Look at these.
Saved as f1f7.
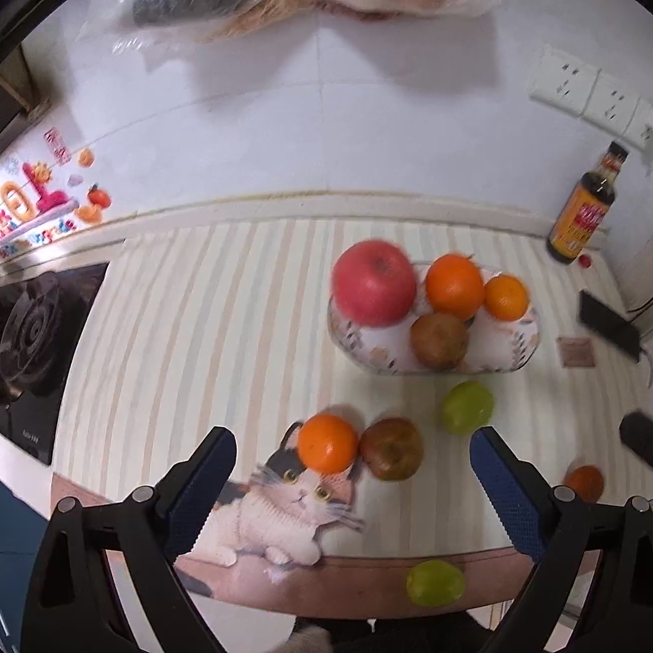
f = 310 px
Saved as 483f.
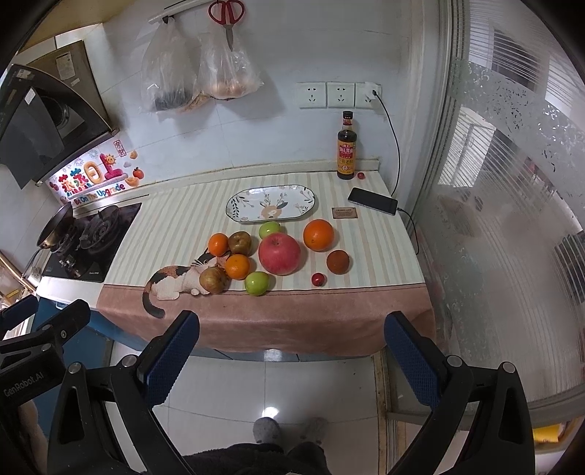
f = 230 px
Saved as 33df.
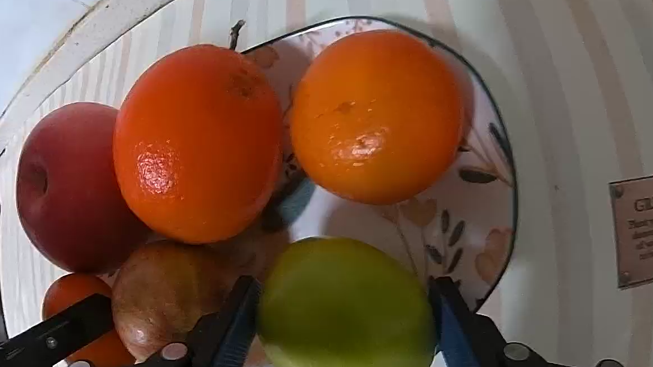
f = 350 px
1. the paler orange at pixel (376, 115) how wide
Close to 2.3 in.
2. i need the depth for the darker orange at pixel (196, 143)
The darker orange at pixel (196, 143) sits about 4.4 in away.
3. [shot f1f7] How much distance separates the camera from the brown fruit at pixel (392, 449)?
The depth is 10.6 in.
